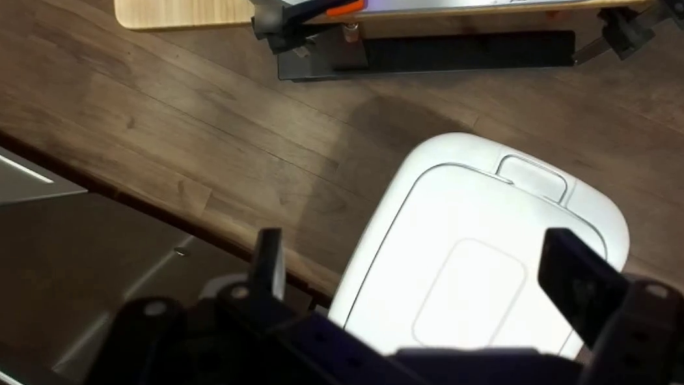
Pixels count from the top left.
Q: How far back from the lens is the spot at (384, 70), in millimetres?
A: 1105 millimetres or so.
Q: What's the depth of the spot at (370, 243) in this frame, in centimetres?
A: Around 65.2 centimetres.
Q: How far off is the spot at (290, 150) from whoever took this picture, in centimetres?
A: The depth is 123.4 centimetres.
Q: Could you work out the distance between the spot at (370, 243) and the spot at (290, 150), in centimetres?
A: Best guess: 63.3 centimetres.
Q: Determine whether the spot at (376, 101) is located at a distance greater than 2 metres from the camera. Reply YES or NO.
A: NO
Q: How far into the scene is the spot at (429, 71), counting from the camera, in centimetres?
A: Depth: 109.7 centimetres.
